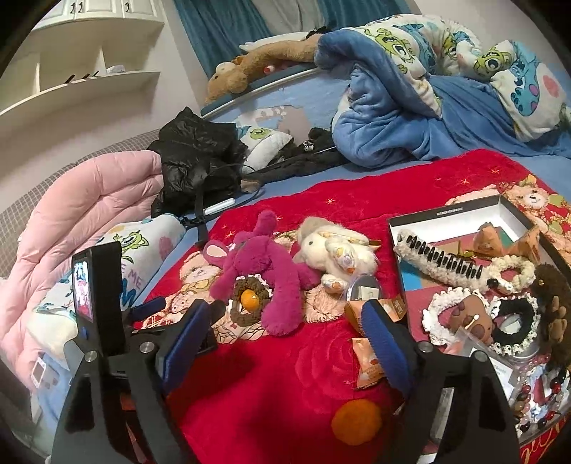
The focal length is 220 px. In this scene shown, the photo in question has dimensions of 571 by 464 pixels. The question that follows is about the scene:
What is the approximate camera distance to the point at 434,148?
520mm

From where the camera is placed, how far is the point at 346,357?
0.186 meters

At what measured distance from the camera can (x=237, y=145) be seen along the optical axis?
101.3 centimetres

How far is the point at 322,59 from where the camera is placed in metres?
0.625

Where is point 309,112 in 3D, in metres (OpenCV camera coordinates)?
(0.134, -0.699, 1.035)

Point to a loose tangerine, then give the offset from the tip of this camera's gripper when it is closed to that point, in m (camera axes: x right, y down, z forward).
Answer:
(357, 420), offset (0.050, 0.090, -0.019)

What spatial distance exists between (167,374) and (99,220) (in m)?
0.957

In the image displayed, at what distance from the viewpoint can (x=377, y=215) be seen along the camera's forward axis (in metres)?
0.394

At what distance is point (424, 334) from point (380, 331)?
134 millimetres

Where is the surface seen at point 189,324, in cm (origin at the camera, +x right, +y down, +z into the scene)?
(-4.1, 3.5, 8.3)

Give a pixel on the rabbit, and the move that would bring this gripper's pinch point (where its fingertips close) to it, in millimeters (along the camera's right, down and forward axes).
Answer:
(264,271), offset (-30, 5, 177)

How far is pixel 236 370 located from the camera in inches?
8.11

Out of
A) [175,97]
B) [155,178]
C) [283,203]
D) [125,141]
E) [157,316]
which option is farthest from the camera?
[175,97]

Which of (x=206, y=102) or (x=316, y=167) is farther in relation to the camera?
(x=206, y=102)

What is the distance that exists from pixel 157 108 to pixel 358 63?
143.2 cm

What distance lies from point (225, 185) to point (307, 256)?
69.7cm

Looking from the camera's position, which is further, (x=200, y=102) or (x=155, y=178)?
(x=200, y=102)

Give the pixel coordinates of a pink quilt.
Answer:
(78, 213)

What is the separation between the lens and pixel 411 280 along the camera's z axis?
8.92 inches

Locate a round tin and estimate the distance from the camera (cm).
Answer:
(362, 291), 20.7 cm

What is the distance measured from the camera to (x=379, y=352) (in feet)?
0.249
